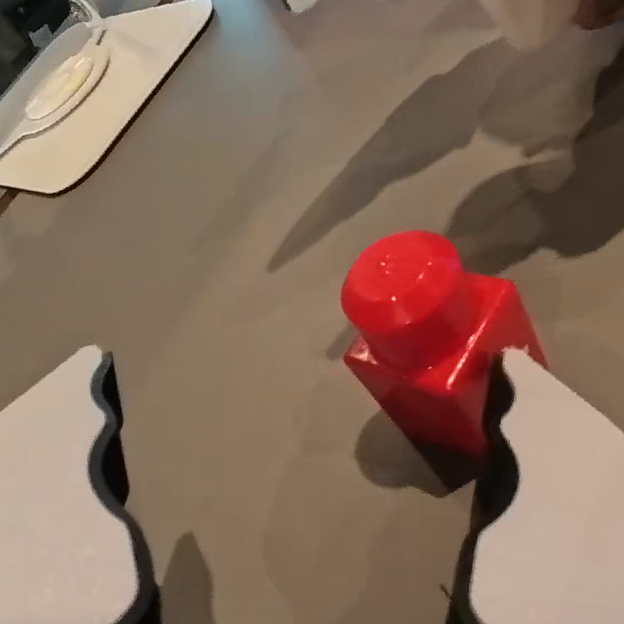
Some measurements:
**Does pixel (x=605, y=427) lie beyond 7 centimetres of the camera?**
yep

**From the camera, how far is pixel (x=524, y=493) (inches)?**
around 3.4 inches

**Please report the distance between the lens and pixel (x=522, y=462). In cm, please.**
around 9.3 centimetres

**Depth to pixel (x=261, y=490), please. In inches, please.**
around 7.5 inches

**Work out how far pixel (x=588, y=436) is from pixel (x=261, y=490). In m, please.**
around 0.114 metres

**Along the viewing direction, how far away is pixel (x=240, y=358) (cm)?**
around 23.0 centimetres

